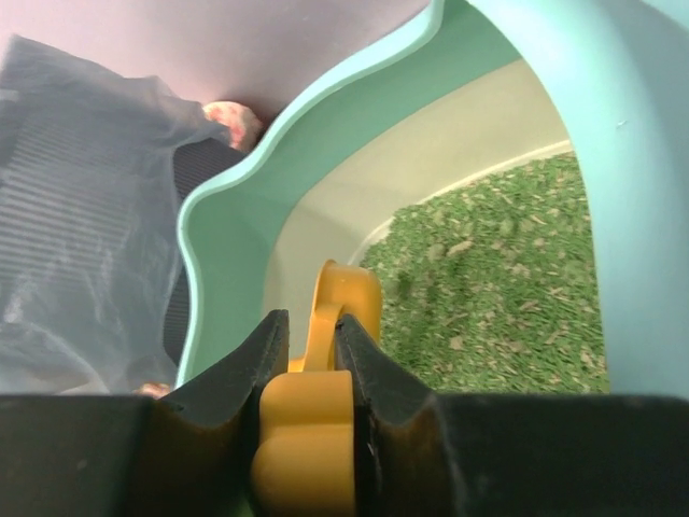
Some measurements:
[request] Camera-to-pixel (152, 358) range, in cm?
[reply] 36.3
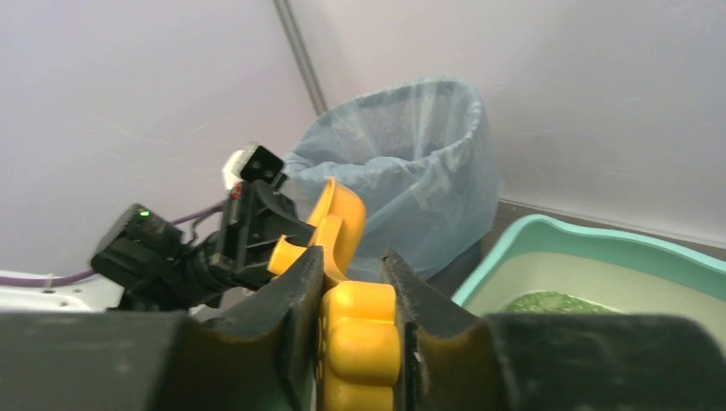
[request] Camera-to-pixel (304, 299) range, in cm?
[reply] 9.3
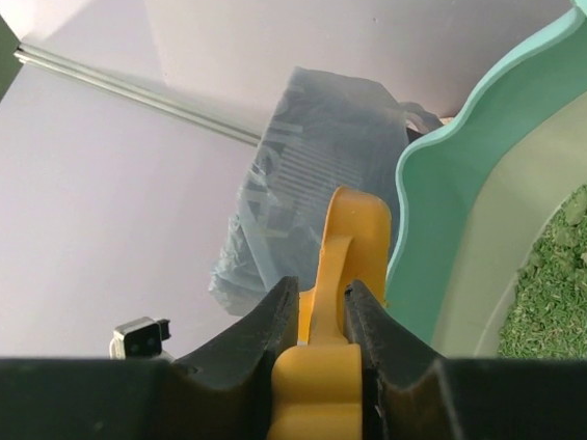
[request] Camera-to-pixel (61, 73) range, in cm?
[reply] 104.1
